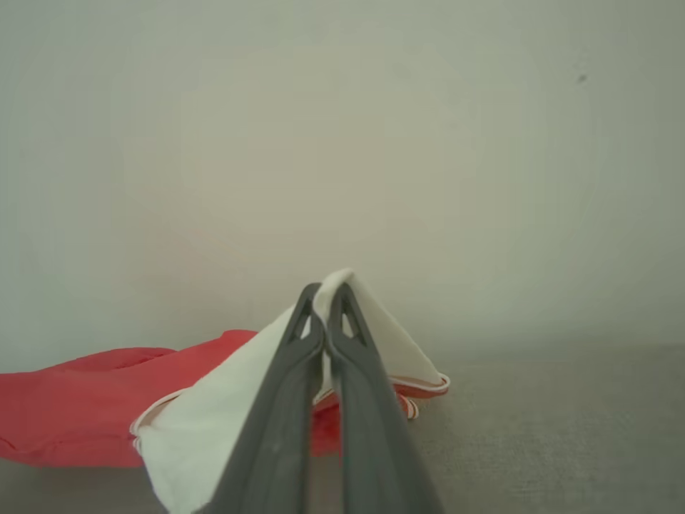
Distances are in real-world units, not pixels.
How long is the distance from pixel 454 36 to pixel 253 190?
0.757 ft

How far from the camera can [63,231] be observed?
41.7cm

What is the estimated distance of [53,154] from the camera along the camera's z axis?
1.253ft

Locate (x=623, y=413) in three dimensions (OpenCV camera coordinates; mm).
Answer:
(209, 116, 245)

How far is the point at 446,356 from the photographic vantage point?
0.43 meters

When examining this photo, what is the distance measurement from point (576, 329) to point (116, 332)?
1.930ft

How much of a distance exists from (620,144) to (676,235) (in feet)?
0.39

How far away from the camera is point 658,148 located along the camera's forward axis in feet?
1.04

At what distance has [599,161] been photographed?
0.33 meters

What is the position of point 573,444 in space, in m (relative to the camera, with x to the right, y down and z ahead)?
(0.159, 0.129, 0.228)

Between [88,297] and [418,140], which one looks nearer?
[418,140]

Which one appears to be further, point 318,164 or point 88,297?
point 88,297

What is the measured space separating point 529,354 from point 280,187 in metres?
0.35

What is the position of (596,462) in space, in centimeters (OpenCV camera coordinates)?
(16.6, 13.3, 21.3)

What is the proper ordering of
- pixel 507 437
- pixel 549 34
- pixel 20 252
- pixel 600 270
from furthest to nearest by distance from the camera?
pixel 20 252 > pixel 600 270 > pixel 549 34 > pixel 507 437

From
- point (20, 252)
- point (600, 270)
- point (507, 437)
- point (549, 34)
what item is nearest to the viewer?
point (507, 437)

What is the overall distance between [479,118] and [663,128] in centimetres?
16.4

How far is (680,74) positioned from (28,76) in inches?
24.15

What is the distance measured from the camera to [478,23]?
0.30 metres

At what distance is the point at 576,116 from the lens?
31.6 centimetres

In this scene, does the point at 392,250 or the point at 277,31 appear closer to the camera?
the point at 277,31

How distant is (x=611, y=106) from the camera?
1.018 ft

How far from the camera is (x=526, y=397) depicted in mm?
276
